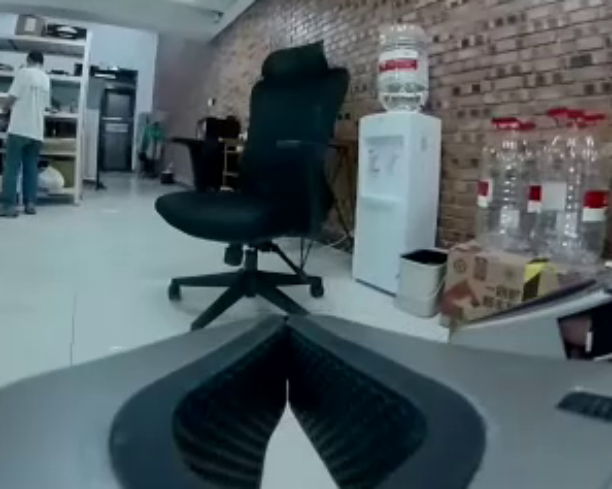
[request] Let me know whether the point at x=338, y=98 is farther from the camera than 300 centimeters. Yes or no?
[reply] No.
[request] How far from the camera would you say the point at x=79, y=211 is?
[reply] Approx. 269.3 centimeters.
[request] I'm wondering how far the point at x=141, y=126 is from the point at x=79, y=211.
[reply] Approx. 299.5 centimeters.
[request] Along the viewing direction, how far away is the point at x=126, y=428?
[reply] Approx. 5.6 centimeters.
